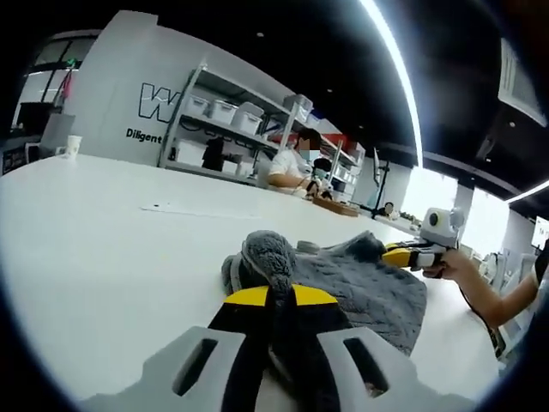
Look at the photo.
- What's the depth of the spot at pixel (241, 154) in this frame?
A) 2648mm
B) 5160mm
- A)
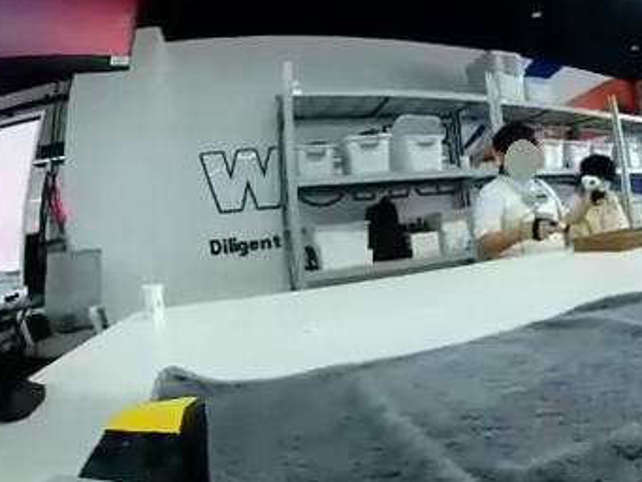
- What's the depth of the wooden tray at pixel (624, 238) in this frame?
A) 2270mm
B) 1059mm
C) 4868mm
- B)
